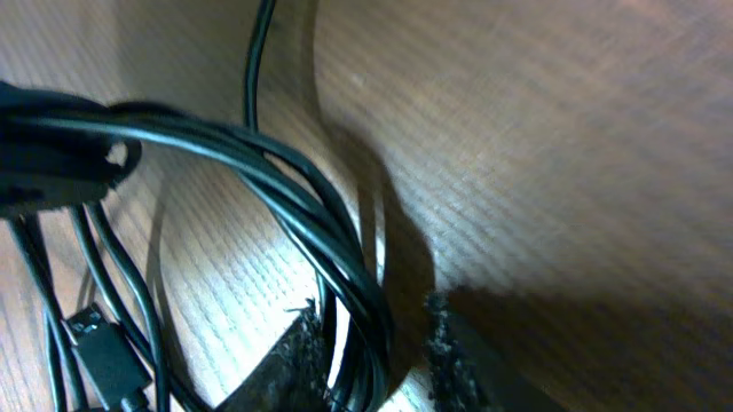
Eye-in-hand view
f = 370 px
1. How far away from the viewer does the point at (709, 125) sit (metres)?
Approx. 0.080 m
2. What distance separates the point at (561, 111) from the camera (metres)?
Approx. 0.092 m
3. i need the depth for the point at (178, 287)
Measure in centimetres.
Approx. 14.3 cm
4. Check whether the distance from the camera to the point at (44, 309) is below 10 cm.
No
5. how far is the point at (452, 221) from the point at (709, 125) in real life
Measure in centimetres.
Approx. 5.9 cm
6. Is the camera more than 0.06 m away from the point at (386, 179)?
Yes
